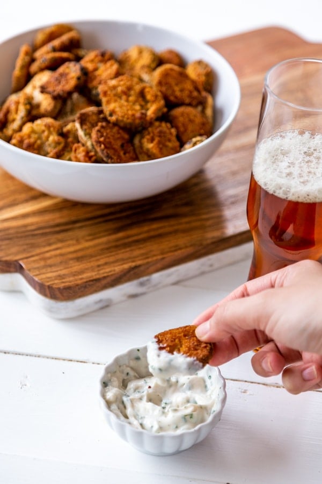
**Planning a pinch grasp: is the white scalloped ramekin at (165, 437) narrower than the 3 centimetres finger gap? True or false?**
False

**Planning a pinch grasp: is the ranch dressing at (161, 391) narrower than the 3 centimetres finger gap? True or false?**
False

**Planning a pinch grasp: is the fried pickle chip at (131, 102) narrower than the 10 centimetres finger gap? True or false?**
True

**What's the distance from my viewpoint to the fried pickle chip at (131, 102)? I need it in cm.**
About 75.9 centimetres

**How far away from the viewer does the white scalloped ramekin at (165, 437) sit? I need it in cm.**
About 59.7 centimetres

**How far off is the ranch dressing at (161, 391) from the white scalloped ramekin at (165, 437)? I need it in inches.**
About 1.7 inches

